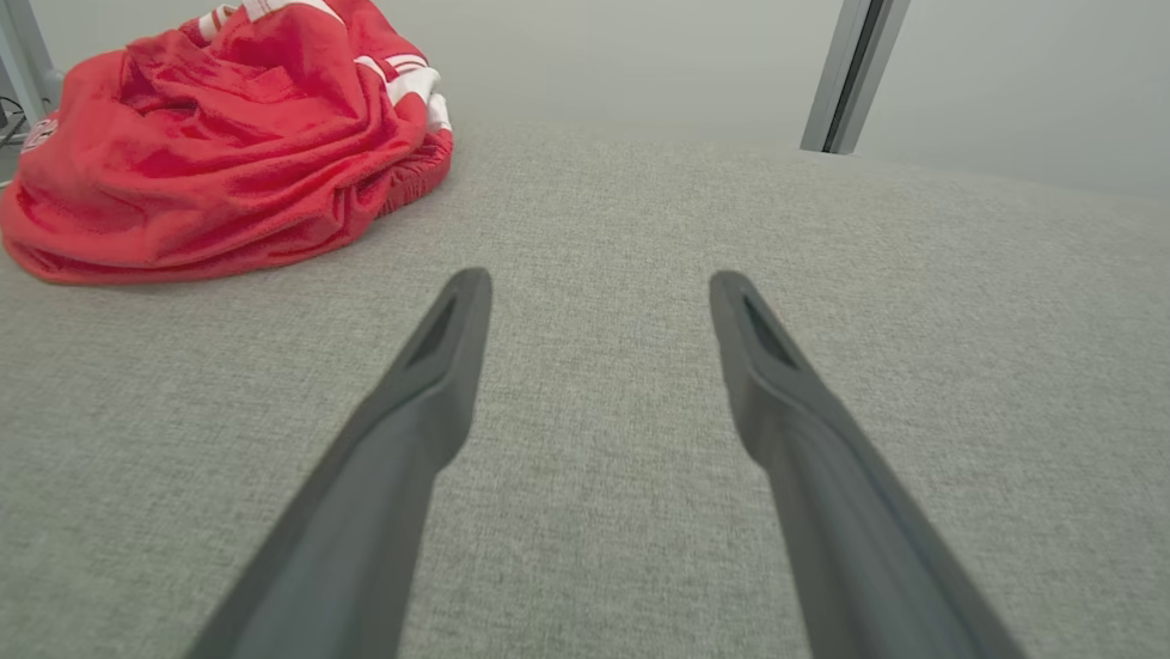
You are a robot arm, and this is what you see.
Prompt: What size is the garment along its longest edge in m?
Response: 0.237

Prompt: Give the depth of the garment relative to the camera. Give it in m.
Response: 0.257

